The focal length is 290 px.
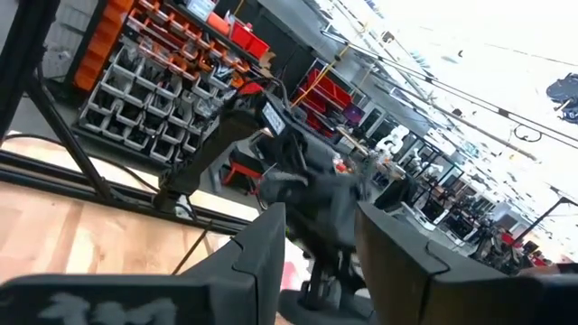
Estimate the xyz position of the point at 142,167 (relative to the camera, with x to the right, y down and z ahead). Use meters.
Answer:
(-1.098, 0.024, 2.161)

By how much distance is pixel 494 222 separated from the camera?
4.595 meters

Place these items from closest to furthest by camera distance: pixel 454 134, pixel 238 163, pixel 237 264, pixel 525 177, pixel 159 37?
pixel 237 264 → pixel 159 37 → pixel 238 163 → pixel 525 177 → pixel 454 134

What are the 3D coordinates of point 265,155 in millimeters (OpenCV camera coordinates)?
(-264, -92, 3181)

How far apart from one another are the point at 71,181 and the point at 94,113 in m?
1.638

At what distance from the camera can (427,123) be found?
17.375 ft

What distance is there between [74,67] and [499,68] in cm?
488.3

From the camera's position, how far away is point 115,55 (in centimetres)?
195.0

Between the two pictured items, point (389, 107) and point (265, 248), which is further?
point (389, 107)

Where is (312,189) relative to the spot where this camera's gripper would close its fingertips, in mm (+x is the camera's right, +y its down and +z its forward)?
(16, 11, 233)

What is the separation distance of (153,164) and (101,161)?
5.207 ft

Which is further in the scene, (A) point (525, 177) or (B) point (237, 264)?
(A) point (525, 177)

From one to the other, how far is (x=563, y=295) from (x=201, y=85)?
7.627 ft

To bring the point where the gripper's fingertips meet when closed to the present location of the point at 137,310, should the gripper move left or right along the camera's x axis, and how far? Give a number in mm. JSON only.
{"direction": "left", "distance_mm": 29}

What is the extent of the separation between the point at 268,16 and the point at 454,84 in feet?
10.588

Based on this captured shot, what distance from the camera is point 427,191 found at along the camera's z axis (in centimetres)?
510.5

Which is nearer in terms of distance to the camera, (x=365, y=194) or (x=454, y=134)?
(x=365, y=194)

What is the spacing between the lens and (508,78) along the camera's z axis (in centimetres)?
394.7

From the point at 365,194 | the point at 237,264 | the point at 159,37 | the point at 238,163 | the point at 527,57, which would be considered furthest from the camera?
the point at 527,57

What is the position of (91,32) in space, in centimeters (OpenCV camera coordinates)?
(-143.4, -94.8, 209.1)

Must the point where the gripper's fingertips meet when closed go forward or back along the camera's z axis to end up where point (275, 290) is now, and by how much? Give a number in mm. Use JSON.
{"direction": "back", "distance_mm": 29}

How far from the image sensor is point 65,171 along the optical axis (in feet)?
2.156

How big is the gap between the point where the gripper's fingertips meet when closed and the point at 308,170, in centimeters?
24.9

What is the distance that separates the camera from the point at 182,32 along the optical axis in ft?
6.456

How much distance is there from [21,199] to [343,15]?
540.1 centimetres

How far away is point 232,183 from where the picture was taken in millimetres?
2973

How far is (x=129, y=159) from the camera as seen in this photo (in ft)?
6.928
